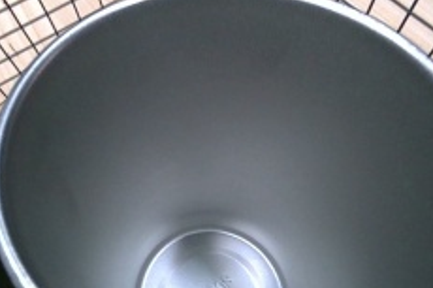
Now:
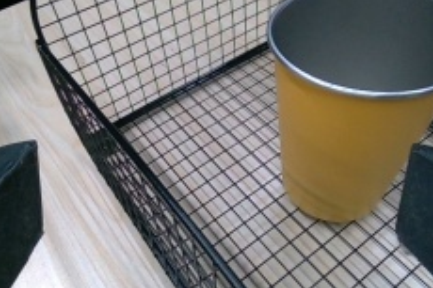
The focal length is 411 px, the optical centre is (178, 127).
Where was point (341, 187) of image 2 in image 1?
out of view
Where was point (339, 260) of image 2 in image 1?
out of view
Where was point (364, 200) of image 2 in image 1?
out of view
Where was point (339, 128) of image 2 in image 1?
out of view
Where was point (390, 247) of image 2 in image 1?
out of view
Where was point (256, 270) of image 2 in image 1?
out of view
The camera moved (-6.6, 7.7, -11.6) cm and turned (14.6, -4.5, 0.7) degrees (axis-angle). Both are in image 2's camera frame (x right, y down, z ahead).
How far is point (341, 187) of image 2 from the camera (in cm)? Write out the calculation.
Same point in image 1: out of view, so can't triangulate
Estimated depth ~ 20.2 cm
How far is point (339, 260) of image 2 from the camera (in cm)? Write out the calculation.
Same point in image 1: out of view, so can't triangulate
Estimated depth ~ 22.6 cm
